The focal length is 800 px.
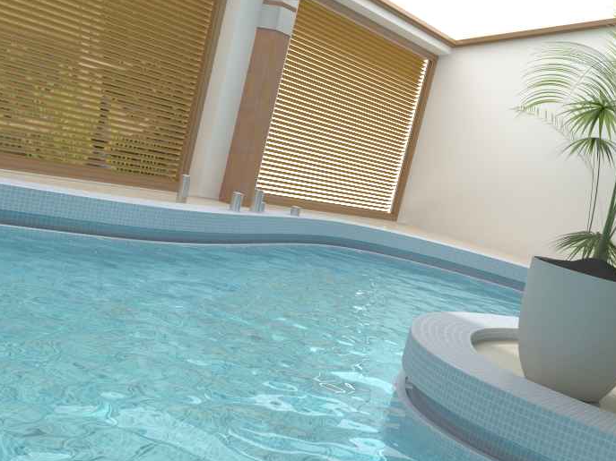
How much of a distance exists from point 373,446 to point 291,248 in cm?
589

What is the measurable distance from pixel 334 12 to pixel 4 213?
671 centimetres

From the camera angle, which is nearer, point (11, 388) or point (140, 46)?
point (11, 388)

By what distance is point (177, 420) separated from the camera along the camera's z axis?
318 centimetres

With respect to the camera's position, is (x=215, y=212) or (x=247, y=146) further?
(x=247, y=146)

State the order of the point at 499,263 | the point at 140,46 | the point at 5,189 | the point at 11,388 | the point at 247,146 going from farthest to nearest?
the point at 499,263, the point at 247,146, the point at 140,46, the point at 5,189, the point at 11,388

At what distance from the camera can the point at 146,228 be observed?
7.35 meters

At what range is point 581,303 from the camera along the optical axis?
381cm

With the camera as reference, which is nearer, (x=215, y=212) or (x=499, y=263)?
(x=215, y=212)

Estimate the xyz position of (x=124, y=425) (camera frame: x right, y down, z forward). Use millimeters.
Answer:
(-691, 737, 3005)

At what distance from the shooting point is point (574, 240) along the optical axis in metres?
4.65

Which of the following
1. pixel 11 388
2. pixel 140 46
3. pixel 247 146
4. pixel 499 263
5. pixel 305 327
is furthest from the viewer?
pixel 499 263

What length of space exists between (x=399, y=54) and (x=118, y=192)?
6.66 metres

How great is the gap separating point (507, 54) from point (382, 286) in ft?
22.4

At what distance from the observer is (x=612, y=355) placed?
12.6ft

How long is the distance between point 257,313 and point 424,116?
9332 millimetres

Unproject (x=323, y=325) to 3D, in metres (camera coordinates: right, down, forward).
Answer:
(0.11, 0.66, 5.54)

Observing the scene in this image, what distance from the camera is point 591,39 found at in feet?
40.7

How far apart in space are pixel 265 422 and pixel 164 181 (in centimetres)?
659

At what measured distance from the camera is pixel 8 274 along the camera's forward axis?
16.1 ft

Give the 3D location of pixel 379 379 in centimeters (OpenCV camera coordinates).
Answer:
(41, 85, 449)

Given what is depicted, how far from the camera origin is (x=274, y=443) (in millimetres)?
3169

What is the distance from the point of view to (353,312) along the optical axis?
6.25 metres
